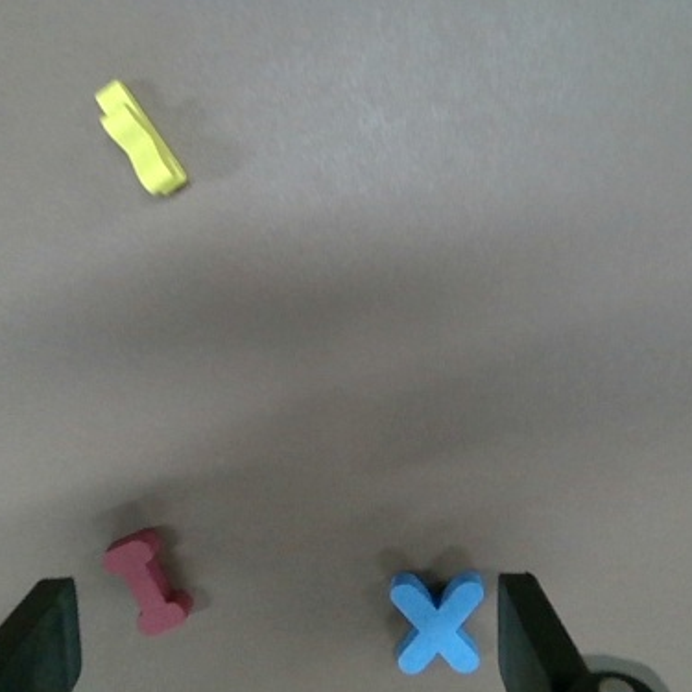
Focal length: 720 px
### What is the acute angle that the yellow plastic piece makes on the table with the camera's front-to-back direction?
35 degrees.

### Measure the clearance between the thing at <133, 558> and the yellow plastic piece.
4.1 inches.

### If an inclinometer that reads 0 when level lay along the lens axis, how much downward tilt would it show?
78 degrees.

